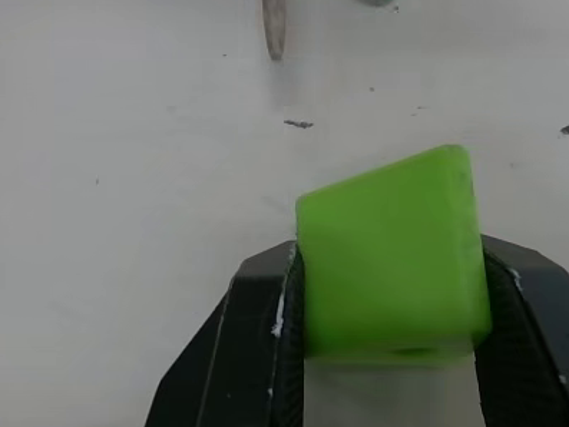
1. I'm trying to figure out if pixel (x=238, y=383) or pixel (x=275, y=66) is closer to the camera. Which?
pixel (x=238, y=383)
2. Report the point-to-point distance between pixel (x=422, y=207) and pixel (x=535, y=346). I need it in inches. Leave out the unit.
1.0
3. Report the depth value at pixel (x=466, y=156). I need it in inches. Leave out the unit.
3.2
